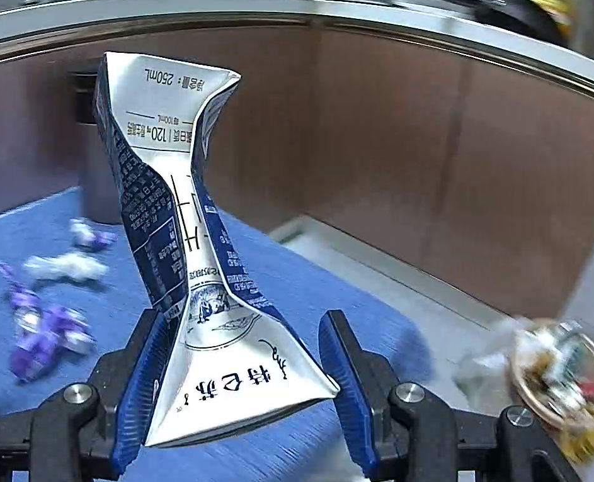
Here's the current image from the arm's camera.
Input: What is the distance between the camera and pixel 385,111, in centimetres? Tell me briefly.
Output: The depth of pixel 385,111 is 100.1 centimetres.
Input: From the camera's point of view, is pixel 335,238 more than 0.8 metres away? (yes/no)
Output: yes
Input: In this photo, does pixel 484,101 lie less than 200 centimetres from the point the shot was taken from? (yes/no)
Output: yes
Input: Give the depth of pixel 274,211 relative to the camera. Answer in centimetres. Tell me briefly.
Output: Relative to the camera, pixel 274,211 sits at a depth of 121.6 centimetres.
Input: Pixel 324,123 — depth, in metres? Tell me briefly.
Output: Looking through the camera, pixel 324,123 is about 1.140 metres away.
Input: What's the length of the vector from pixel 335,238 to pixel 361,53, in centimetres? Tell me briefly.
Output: The direct distance between pixel 335,238 and pixel 361,53 works out to 60.0 centimetres.
